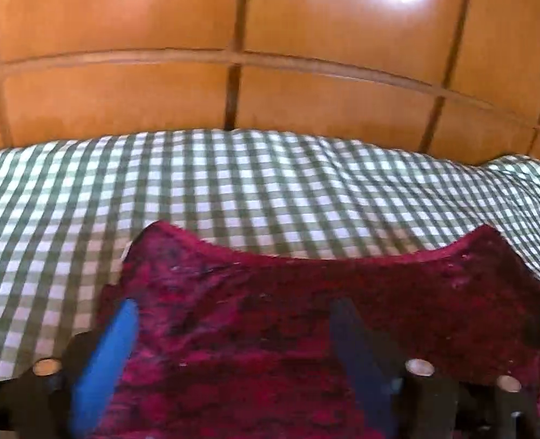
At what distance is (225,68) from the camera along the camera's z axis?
1.515ft

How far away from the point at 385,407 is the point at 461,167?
60.7cm

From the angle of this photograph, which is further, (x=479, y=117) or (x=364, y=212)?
(x=479, y=117)

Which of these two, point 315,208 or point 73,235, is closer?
point 73,235

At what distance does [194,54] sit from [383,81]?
32.0 cm

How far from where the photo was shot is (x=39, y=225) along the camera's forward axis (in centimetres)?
30.0

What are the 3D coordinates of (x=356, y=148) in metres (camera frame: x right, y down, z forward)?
(0.143, -0.115, 0.525)

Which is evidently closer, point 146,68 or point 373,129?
point 146,68

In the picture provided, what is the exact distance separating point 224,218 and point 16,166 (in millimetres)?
319

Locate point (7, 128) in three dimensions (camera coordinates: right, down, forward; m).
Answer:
(-0.442, -0.156, 0.419)

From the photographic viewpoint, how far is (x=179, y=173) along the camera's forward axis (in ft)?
1.324

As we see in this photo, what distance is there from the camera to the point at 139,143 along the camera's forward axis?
44.7cm

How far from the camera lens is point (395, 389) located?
0.234 feet

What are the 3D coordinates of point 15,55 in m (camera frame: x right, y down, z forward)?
(-0.385, -0.257, 0.354)

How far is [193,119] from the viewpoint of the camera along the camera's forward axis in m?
0.499

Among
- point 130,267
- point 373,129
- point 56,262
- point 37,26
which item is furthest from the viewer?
point 373,129

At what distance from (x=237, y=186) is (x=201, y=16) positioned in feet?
0.843

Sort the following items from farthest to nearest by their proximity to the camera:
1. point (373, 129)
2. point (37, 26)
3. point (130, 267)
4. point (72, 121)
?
point (373, 129) → point (72, 121) → point (37, 26) → point (130, 267)

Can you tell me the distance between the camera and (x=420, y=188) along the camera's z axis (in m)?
0.480

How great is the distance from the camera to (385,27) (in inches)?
17.96

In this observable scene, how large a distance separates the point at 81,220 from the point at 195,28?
311 millimetres

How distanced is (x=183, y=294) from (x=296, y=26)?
1.375 feet

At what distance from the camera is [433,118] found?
0.582 meters
